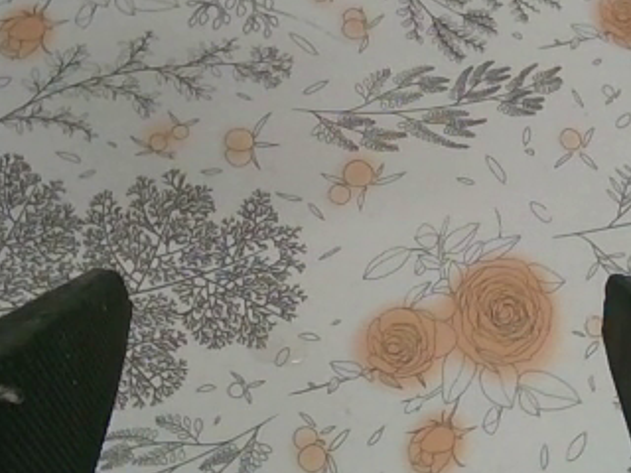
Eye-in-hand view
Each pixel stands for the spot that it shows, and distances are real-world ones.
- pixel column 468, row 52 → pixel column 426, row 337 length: 4.7in
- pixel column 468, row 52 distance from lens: 12.3in
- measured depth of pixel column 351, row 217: 11.8in
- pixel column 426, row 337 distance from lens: 11.6in
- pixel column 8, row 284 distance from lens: 11.2in
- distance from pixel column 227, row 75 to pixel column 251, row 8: 1.2in
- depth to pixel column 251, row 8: 12.1in
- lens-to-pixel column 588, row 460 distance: 11.6in
